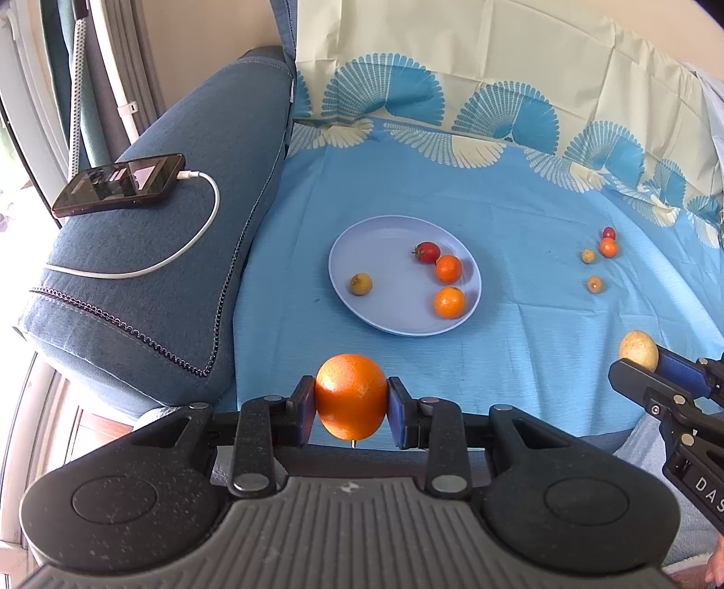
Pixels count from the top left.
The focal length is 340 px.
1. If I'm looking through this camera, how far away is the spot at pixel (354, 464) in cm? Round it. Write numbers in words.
thirty-one centimetres
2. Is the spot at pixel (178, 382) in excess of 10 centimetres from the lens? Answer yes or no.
yes
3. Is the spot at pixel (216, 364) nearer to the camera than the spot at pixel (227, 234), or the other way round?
the spot at pixel (216, 364)
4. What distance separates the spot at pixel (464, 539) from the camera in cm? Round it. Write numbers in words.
four centimetres
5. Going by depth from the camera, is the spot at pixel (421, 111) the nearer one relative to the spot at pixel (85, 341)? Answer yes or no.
no
